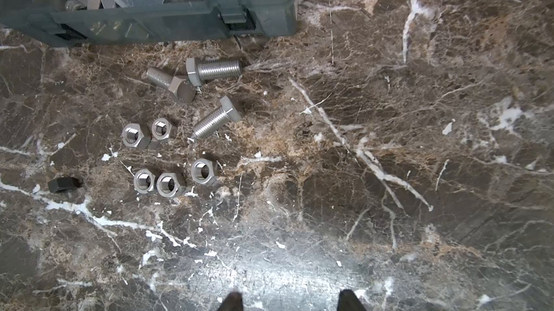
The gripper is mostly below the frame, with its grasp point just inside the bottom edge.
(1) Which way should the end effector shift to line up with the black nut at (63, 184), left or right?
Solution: left
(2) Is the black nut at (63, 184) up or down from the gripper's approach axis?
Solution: down
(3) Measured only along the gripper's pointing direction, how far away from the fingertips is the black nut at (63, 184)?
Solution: roughly 143 millimetres
